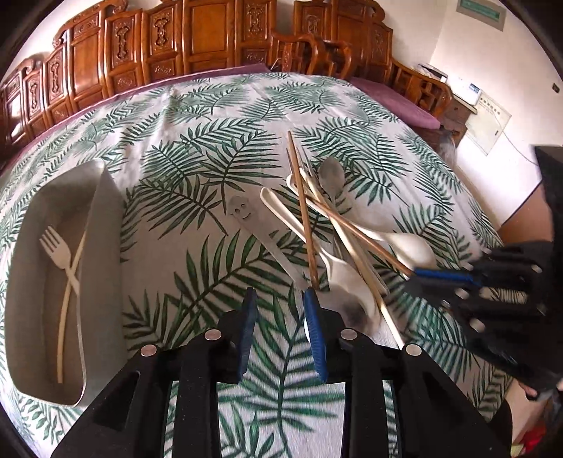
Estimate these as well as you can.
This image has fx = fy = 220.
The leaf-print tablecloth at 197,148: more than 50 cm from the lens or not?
No.
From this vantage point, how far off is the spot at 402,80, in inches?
About 36.1 in.
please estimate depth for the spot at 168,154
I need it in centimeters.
Around 22.5 cm.
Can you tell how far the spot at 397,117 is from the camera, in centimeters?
Its depth is about 39.3 cm.
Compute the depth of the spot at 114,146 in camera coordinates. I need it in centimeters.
Somewhere near 23.4 cm.
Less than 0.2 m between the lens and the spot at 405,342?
Yes.
